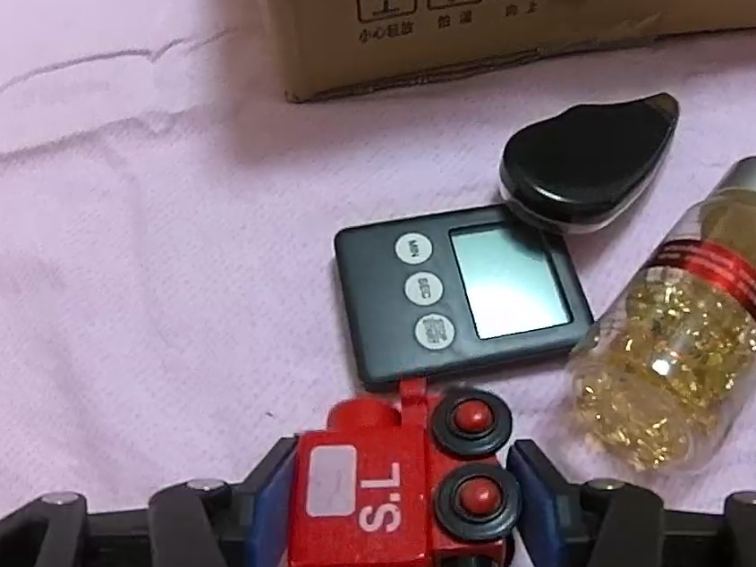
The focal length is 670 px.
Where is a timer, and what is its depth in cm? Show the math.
Pixel: (462, 304)
Endpoints: (345, 313), (573, 269)
Size in pixels = √((573 - 345)² + (313 - 269)²) = 232 px
Actual size ≈ 6.8 cm
Distance from the camera = focal length · actual size / size in pixels = 670 · 6.8 / 232 = 19.6 cm
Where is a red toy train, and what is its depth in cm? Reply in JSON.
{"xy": [408, 501], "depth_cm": 12.6}
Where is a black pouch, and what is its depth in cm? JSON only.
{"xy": [587, 161], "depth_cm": 19.7}
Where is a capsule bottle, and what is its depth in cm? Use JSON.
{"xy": [694, 331], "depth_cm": 15.0}
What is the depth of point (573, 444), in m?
0.17
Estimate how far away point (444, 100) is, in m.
0.23
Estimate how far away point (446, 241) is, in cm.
19.6
